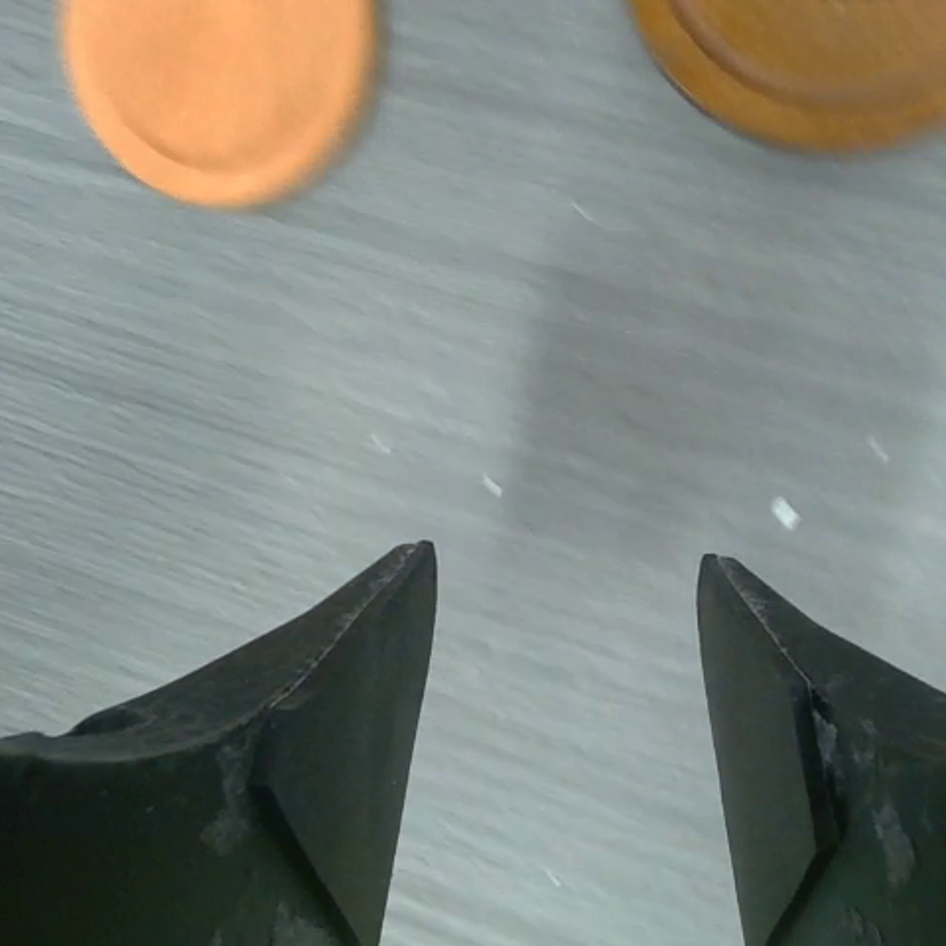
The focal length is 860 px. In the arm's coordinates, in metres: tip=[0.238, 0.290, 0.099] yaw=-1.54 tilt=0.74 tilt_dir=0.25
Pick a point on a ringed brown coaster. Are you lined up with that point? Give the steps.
Ringed brown coaster: at (219, 83)
Spot straight below the gripper: (628, 485)
Error right in the picture: about -0.110 m
Error up in the picture: about 0.108 m
Picture right, in the arm's axes = (cos(yaw), sin(yaw)) = (cos(-1.54), sin(-1.54)) = (0.031, -1.000)
Picture up, in the arm's axes = (-sin(yaw), cos(yaw)) = (1.000, 0.031)
Move = error right * picture right + error up * picture up = -0.110 * (0.031, -1.000) + 0.108 * (1.000, 0.031) = (0.105, 0.113) m
Target = tip + move = (0.238, 0.290) + (0.105, 0.113) = (0.343, 0.403) m
Length of the move = sqrt(0.105^2 + 0.113^2) = 0.154 m
Lined up (within 0.02 m)? 0.154 >= 0.02, so no
